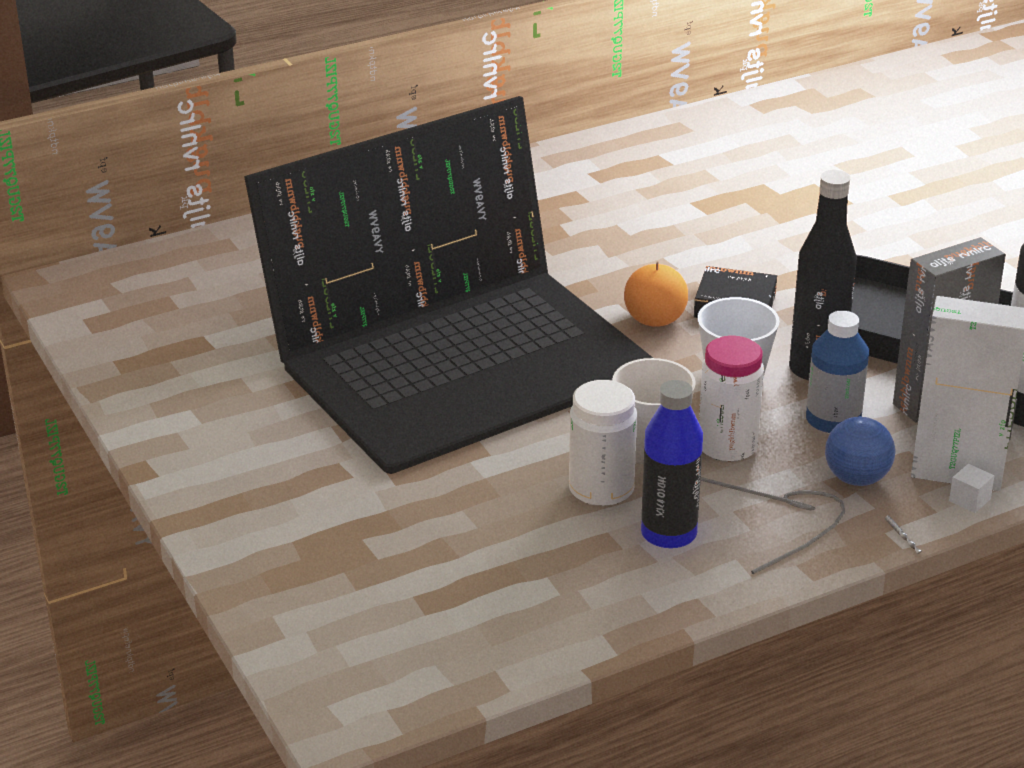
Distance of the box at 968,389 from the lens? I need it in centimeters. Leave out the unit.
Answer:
195
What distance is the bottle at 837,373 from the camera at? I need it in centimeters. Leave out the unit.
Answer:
205
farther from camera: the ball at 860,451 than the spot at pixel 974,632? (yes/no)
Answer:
No.
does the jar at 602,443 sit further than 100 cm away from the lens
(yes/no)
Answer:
Yes.
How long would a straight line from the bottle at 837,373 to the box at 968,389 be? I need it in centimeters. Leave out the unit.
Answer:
15
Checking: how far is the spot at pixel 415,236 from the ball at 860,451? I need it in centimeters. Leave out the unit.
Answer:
56
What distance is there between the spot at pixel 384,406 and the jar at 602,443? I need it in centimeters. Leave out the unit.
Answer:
28
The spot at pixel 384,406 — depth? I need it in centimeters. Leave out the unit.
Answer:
211
